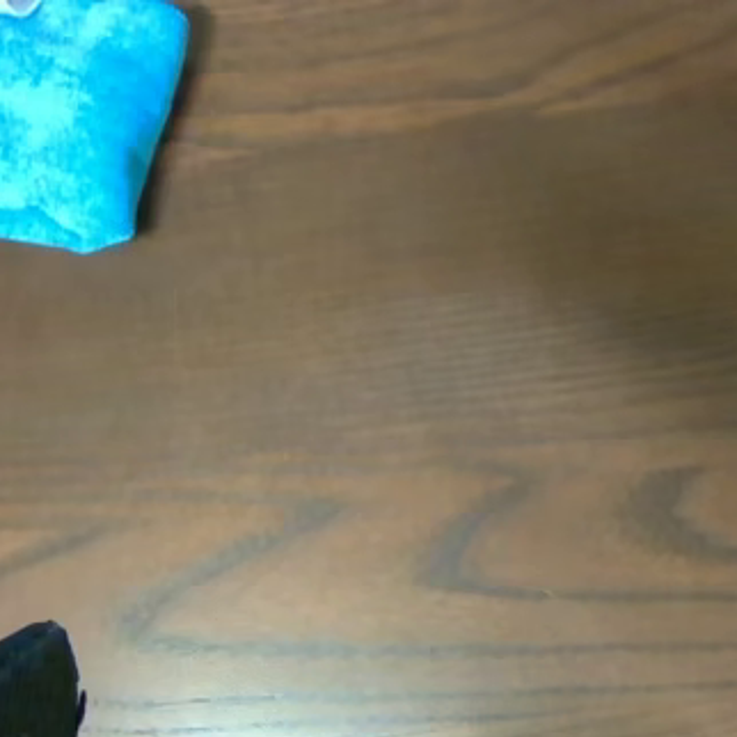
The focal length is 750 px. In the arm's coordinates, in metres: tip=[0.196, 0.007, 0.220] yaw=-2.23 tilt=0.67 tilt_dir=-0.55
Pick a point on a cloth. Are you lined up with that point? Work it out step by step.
Cloth: pixel (35, 92)
Where the gripper would land, going straight down: (469, 616)
Error right in the image ≈ -0.198 m
Error up in the image ≈ 0.233 m
Image right, in the arm's axes = (cos(yaw), sin(yaw)) = (cos(-2.23), sin(-2.23)) = (-0.612, -0.790)
Image up, in the arm's axes = (-sin(yaw), cos(yaw)) = (0.790, -0.612)
Move = error right × image right + error up × image up = -0.198 × (-0.612, -0.790) + 0.233 × (0.790, -0.612) = (0.305, 0.014) m
New position = tip + move = (0.196, 0.007) + (0.305, 0.014) = (0.501, 0.021) m
Distance to move = √(0.305² + 0.014²) = 0.305 m
Lined up (within 0.02 m)? 0.305 ≥ 0.02, so no
